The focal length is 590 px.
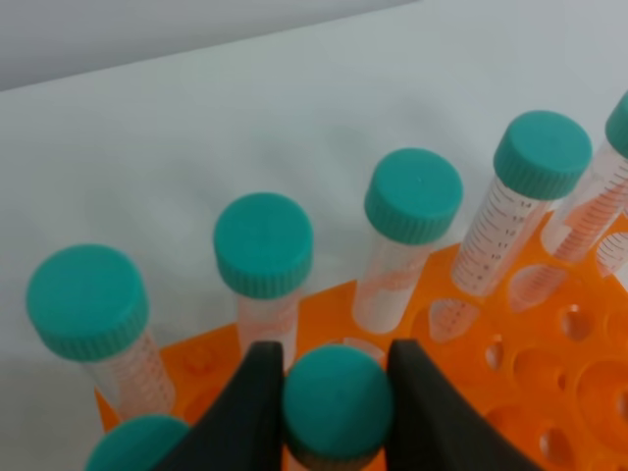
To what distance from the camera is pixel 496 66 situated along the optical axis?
1.238 ft

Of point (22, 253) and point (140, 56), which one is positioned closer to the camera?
point (22, 253)

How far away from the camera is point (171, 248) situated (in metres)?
0.276

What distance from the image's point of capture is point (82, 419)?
225 millimetres

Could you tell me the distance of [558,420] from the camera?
0.182 meters

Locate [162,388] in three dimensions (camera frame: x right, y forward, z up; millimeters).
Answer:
(-42, 161, -40)

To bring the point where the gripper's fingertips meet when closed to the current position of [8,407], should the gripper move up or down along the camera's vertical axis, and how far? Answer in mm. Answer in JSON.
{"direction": "down", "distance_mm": 33}

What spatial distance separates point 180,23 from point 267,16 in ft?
0.182

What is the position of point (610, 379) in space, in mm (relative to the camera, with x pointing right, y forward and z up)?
(101, 208, -48)

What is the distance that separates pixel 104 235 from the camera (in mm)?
278

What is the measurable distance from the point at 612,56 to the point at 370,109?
0.575 ft

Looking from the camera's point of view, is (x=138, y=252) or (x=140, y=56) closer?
(x=138, y=252)

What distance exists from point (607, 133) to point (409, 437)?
0.116m

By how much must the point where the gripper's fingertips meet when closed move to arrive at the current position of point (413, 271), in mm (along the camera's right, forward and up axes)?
(22, 39, 21)

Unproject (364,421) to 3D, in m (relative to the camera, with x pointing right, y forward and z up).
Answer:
(0.008, 0.103, -0.031)

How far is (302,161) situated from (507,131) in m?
0.172

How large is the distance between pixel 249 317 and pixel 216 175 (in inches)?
6.60

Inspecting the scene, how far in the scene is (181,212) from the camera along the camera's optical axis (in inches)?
11.39

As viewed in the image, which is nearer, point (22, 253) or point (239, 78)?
point (22, 253)

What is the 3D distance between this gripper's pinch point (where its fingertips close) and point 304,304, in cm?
7.6

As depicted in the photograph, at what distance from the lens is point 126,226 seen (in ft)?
0.925

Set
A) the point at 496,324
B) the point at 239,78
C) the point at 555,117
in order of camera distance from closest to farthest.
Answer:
1. the point at 555,117
2. the point at 496,324
3. the point at 239,78

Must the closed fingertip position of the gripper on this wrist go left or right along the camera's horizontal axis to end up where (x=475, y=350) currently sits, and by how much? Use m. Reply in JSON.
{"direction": "right", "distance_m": 0.048}

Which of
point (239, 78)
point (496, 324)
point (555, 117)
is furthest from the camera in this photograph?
point (239, 78)

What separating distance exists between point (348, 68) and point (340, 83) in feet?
0.051

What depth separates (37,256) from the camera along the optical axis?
26.8 centimetres

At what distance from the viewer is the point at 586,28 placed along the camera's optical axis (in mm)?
409
